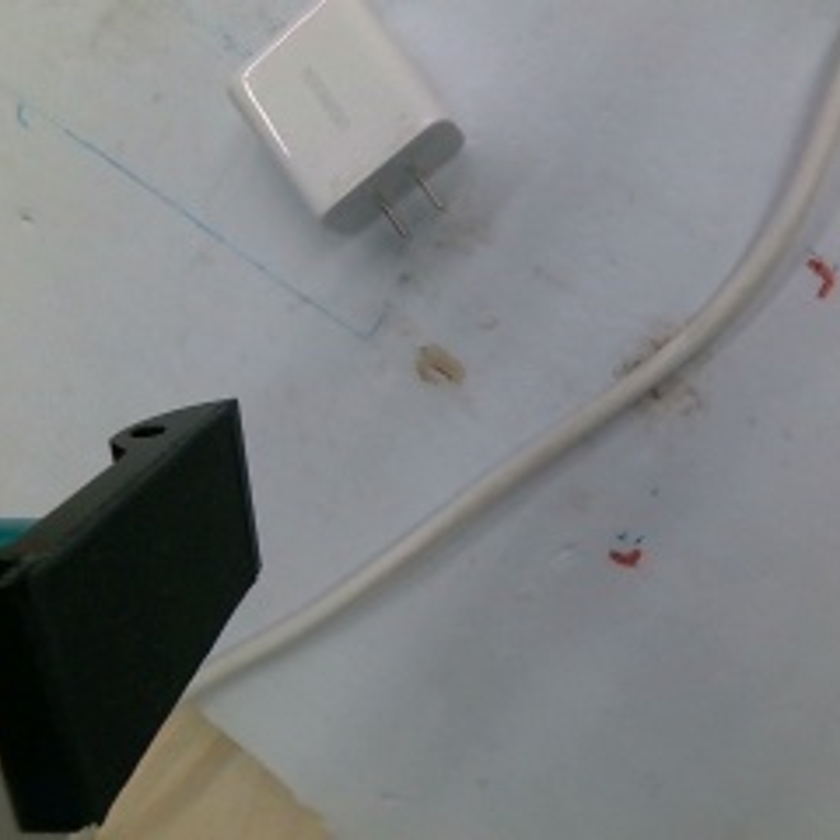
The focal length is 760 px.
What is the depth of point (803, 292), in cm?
21.3
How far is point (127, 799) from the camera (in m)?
0.256
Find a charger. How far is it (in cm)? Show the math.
Position in the image: (344, 134)
Edge pixels: (286, 169), (417, 76)
Span in the image = sqrt((417 - 286)**2 + (169 - 76)**2) = 161 px
True span ~ 4.4 cm
Depth = focal length * true span / span in the image = 760 * 4.4 / 161 = 20.8 cm
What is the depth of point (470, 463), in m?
0.231
